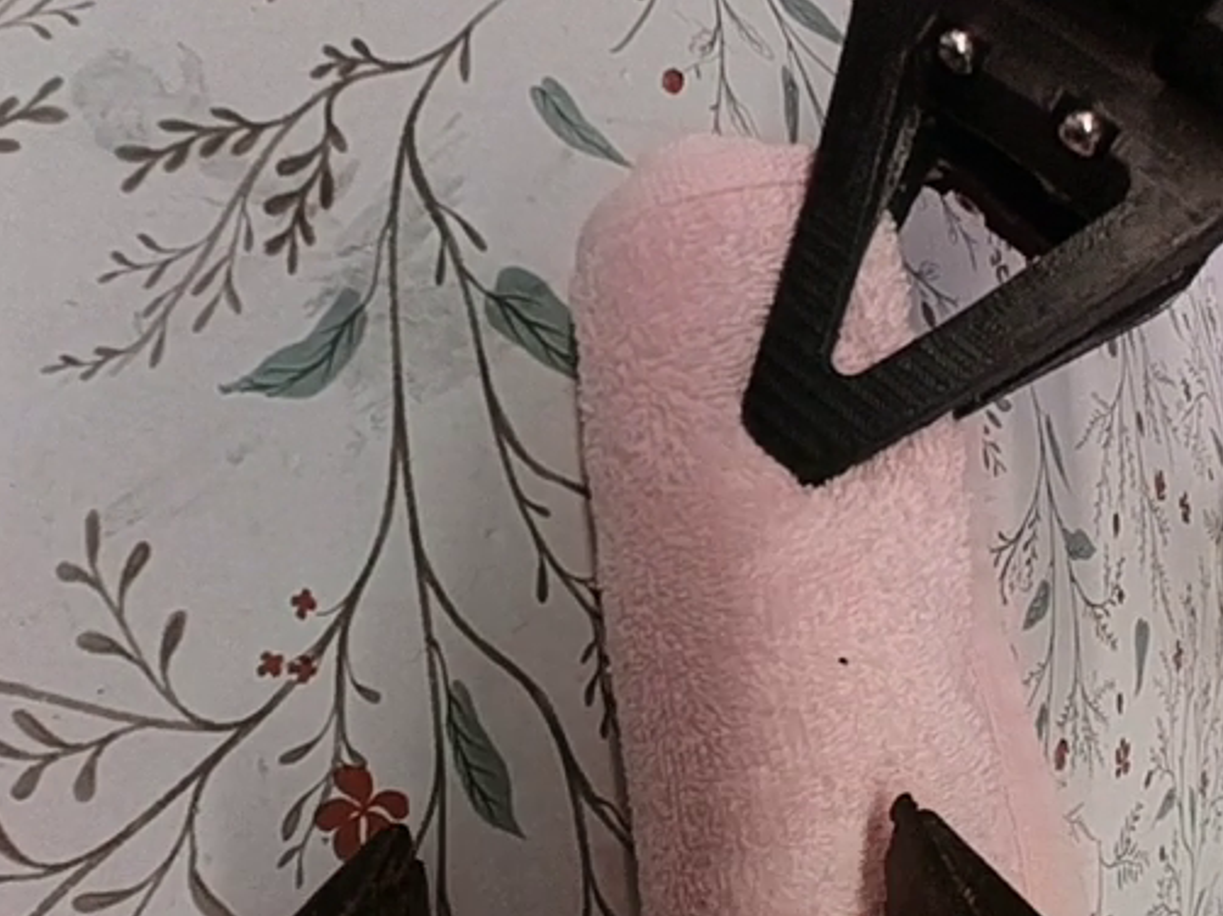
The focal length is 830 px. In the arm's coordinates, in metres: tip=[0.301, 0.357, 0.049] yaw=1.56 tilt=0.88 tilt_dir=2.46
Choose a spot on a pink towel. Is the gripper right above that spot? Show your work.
Pink towel: pixel (807, 666)
Going straight down, the gripper lands at: (500, 798)
Gap right in the picture ≈ 0.020 m
Gap up in the picture ≈ 0.023 m
Picture right, in the arm's axes = (cos(yaw), sin(yaw)) = (cos(1.56), sin(1.56)) = (0.011, 1.000)
Picture up, in the arm's axes = (-sin(yaw), cos(yaw)) = (-1.000, 0.011)
Move = gap right · picture right + gap up · picture up = 0.020 · (0.011, 1.000) + 0.023 · (-1.000, 0.011) = (-0.023, 0.020) m
Goal = tip + move = (0.301, 0.357) + (-0.023, 0.020) = (0.278, 0.377) m
Distance to move = √((-0.023)² + 0.020²) = 0.030 m
Lined up (within 0.02 m)? 0.030 ≥ 0.02, so no
